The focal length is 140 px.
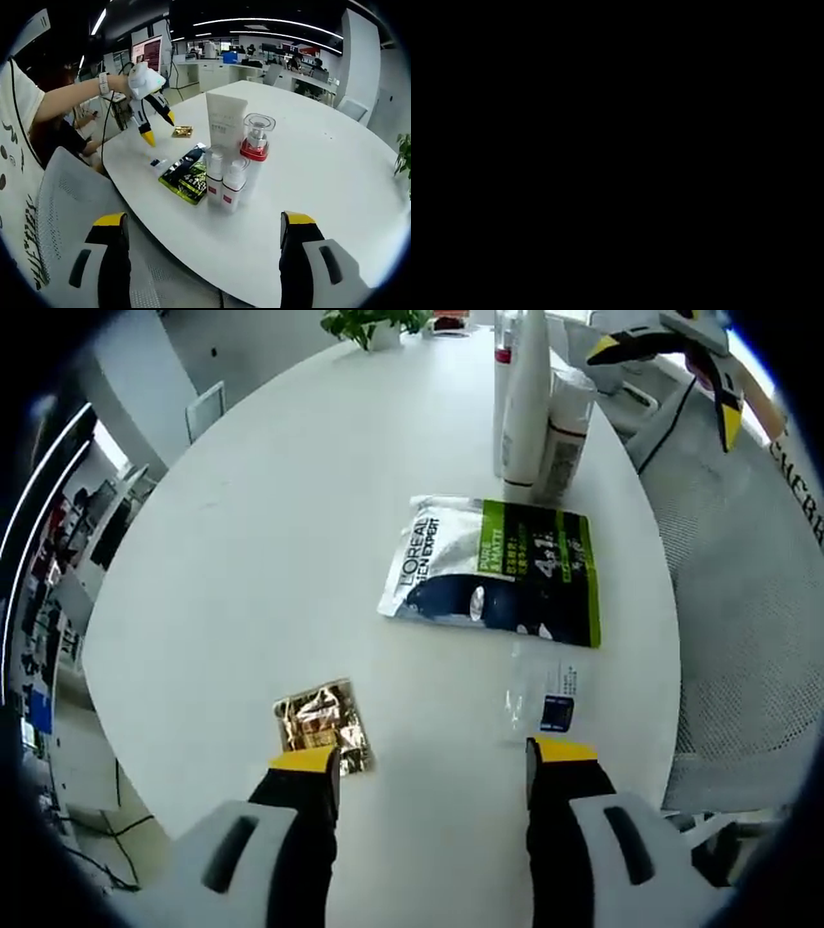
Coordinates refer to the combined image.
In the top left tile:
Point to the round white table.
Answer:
[339,184]

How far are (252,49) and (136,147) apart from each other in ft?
18.350

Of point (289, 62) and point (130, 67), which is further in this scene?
point (289, 62)

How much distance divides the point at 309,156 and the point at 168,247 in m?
0.423

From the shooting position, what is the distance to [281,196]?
0.254 metres

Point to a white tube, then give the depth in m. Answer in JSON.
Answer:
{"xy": [224, 129], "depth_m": 0.186}

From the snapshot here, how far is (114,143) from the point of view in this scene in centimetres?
44.0

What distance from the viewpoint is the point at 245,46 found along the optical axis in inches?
159.02

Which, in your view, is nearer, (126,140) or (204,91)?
(126,140)

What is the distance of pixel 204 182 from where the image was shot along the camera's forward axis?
293mm

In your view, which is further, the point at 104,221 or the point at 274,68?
the point at 274,68

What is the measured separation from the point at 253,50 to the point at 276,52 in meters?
0.897

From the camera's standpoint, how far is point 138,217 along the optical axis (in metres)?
0.236

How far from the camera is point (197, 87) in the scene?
10.790ft

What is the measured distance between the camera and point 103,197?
0.865 ft

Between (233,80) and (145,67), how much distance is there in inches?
105.02

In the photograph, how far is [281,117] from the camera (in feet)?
1.712

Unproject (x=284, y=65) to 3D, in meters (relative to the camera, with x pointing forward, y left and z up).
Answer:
(2.358, -1.789, 1.990)

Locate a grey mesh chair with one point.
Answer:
[53,212]

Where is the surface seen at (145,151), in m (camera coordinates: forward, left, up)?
(0.390, 0.175, 0.007)
